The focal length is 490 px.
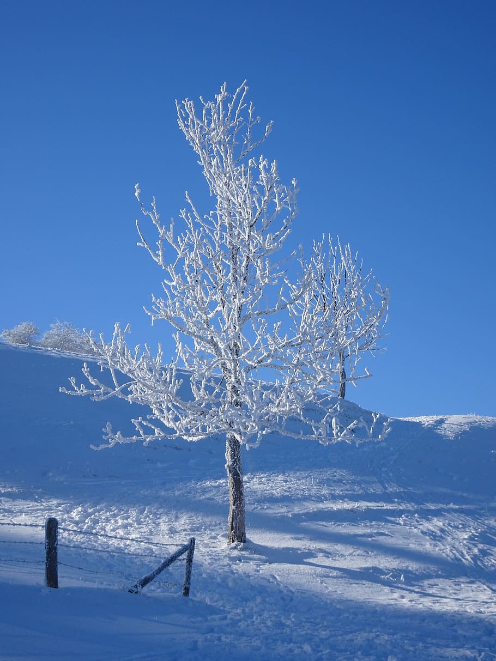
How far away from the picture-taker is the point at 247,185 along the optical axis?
11.1 metres

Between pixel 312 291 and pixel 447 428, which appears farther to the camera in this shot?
pixel 447 428

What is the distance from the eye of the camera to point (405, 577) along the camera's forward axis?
10.0 m

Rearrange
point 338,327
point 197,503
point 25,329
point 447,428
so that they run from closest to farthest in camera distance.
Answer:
1. point 338,327
2. point 197,503
3. point 447,428
4. point 25,329

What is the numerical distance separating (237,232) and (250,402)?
14.7ft

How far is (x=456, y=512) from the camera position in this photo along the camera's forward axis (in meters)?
15.5

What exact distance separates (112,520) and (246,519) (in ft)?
11.9

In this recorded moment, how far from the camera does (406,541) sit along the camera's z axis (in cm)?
1238

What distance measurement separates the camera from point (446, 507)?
15898 mm

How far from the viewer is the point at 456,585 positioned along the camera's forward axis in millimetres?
9938

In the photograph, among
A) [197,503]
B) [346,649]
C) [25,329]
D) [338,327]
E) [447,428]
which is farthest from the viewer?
[25,329]

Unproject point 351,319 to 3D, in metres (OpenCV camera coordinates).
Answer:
(2.20, -0.23, 10.39)

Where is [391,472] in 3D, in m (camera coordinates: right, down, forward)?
(5.65, 5.62, 19.38)

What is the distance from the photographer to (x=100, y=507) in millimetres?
13844

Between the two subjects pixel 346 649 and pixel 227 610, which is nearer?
pixel 346 649

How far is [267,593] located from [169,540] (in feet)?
12.9

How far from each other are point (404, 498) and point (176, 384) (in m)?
10.3

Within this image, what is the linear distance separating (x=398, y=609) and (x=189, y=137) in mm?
10874

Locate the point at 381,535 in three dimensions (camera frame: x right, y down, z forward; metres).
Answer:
(3.47, 5.32, 12.72)

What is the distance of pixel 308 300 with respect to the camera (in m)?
10.2

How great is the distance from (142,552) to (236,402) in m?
3.71

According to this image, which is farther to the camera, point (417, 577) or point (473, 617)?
point (417, 577)

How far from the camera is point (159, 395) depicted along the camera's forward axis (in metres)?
10.2
